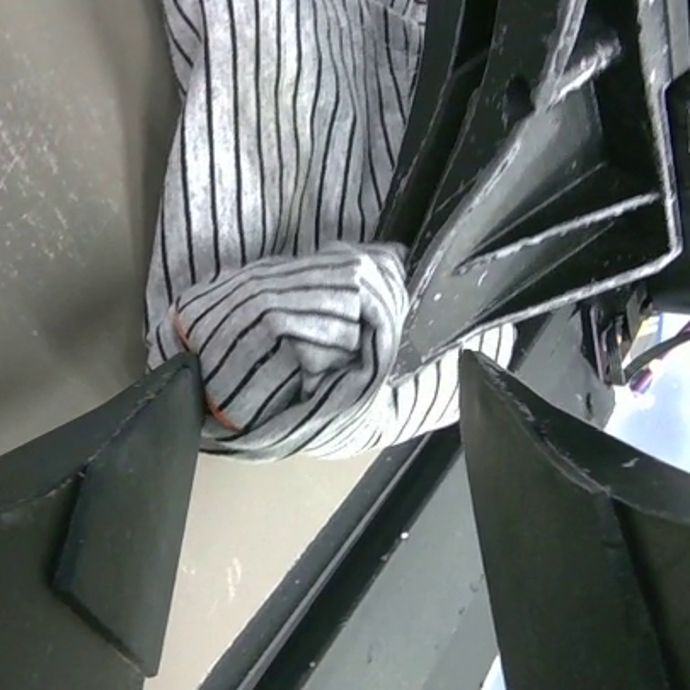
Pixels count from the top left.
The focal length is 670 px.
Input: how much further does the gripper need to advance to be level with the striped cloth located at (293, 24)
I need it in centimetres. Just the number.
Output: 7.2
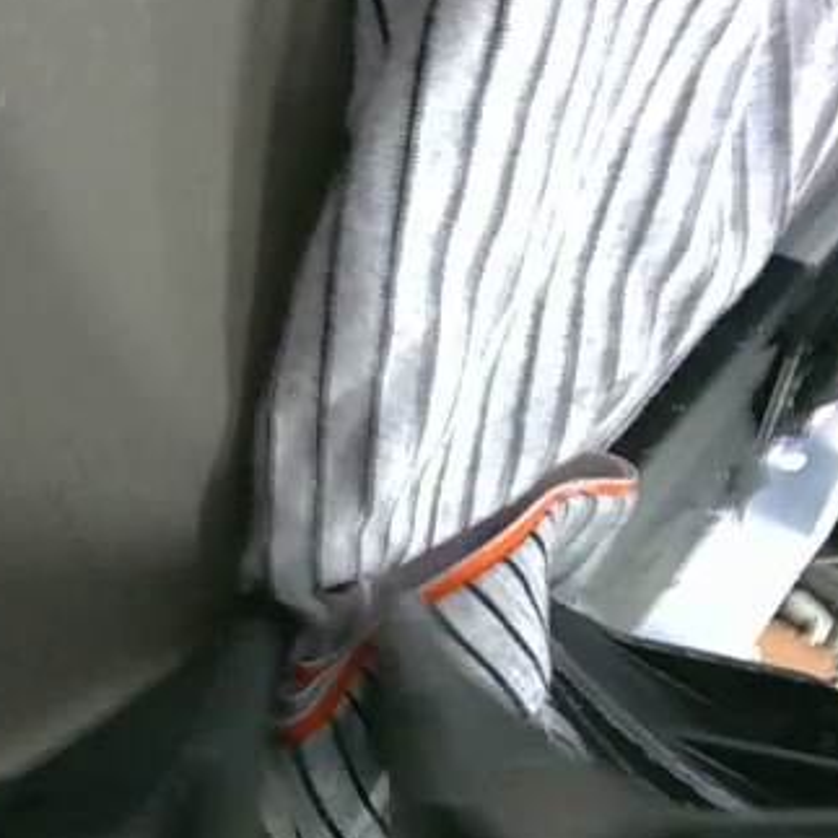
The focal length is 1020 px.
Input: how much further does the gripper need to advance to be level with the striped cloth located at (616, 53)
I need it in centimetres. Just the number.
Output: 2.3
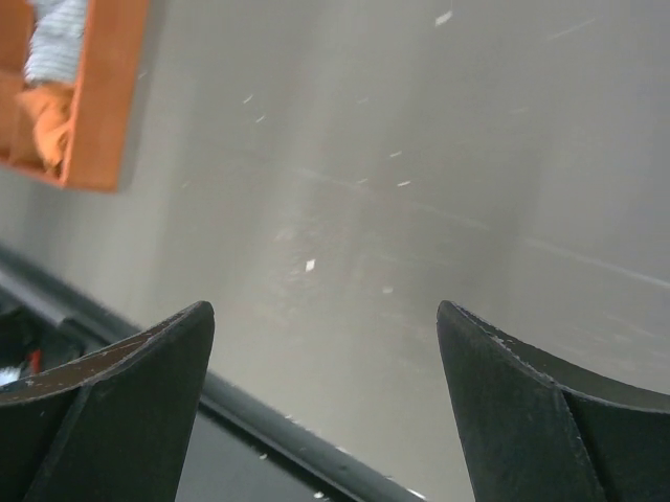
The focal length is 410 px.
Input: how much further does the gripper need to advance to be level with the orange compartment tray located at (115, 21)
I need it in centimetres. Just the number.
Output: 29.4
